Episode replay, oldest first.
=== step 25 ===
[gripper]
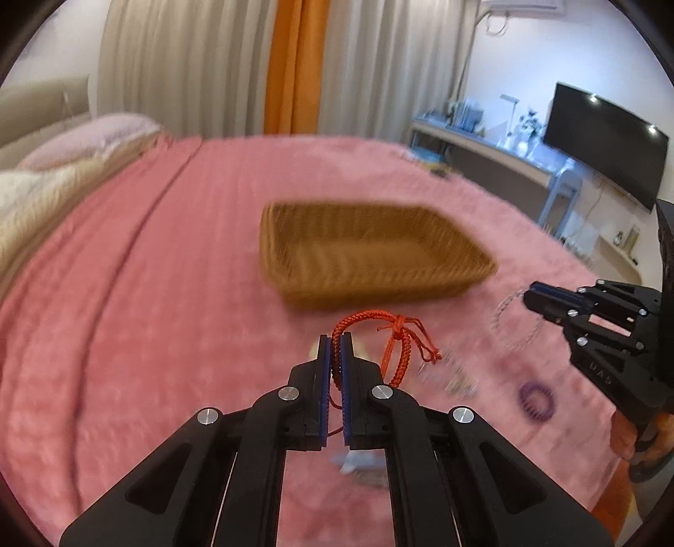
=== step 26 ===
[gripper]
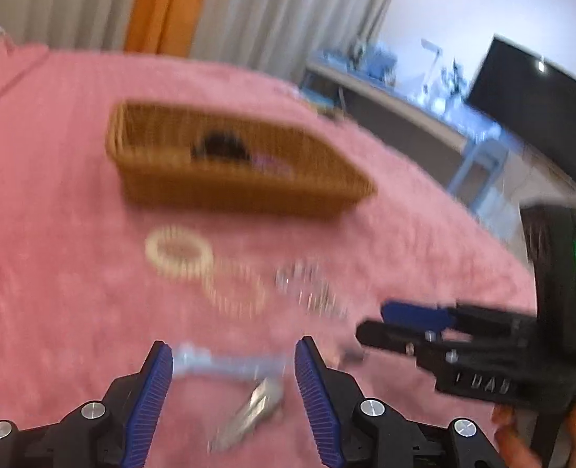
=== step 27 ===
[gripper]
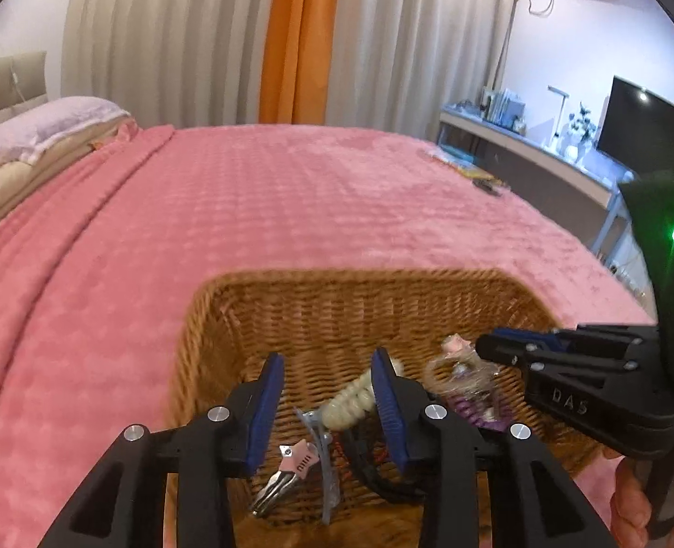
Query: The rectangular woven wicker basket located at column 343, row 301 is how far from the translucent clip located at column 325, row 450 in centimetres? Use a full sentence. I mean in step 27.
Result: The distance separating the translucent clip located at column 325, row 450 and the rectangular woven wicker basket located at column 343, row 301 is roughly 10.8 cm.
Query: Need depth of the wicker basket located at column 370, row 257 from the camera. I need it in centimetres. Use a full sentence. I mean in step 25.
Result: From the lens, the wicker basket located at column 370, row 257 is about 36.7 cm away.
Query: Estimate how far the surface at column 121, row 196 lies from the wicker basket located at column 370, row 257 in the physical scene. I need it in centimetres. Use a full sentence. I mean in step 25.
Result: The real-world distance between the wicker basket located at column 370, row 257 and the surface at column 121, row 196 is approximately 61.2 cm.
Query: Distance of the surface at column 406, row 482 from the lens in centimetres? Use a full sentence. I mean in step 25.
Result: In camera coordinates, the surface at column 406, row 482 has a depth of 4.4 cm.
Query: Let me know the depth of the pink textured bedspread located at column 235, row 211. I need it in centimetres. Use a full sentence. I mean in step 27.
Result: The pink textured bedspread located at column 235, row 211 lies at roughly 39.9 cm from the camera.
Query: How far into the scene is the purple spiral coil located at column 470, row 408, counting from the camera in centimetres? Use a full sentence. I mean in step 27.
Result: The scene depth at the purple spiral coil located at column 470, row 408 is 15.8 cm.
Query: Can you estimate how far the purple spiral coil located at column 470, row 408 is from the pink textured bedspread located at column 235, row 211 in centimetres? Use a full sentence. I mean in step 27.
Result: The vector from the pink textured bedspread located at column 235, row 211 to the purple spiral coil located at column 470, row 408 has a length of 38.1 cm.
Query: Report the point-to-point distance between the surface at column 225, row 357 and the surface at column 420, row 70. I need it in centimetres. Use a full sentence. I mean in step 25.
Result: From the surface at column 225, row 357 to the surface at column 420, row 70 it is 249.9 cm.
